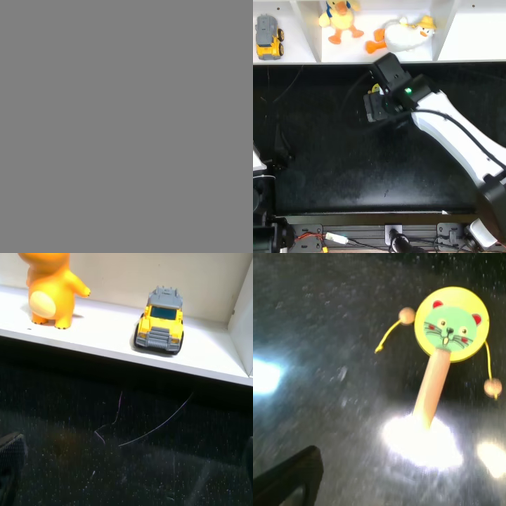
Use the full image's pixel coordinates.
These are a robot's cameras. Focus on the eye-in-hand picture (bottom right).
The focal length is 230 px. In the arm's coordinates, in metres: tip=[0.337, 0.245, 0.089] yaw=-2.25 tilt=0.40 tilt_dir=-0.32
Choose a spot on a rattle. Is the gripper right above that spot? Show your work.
Rattle: at (451, 327)
Where the gripper would land: (427, 417)
Error right in the picture ≈ 0.013 m
Error up in the picture ≈ 0.060 m
Picture right, in the arm's axes = (cos(yaw), sin(yaw)) = (cos(-2.25), sin(-2.25)) = (-0.628, -0.778)
Picture up, in the arm's axes = (-sin(yaw), cos(yaw)) = (0.778, -0.628)
Move = error right * picture right + error up * picture up = 0.013 * (-0.628, -0.778) + 0.060 * (0.778, -0.628) = (0.039, -0.048) m
Target = tip + move = (0.337, 0.245) + (0.039, -0.048) = (0.376, 0.197) m
Distance to move = sqrt(0.039^2 + (-0.048)^2) = 0.062 m
Lined up (within 0.02 m)? 0.062 >= 0.02, so no
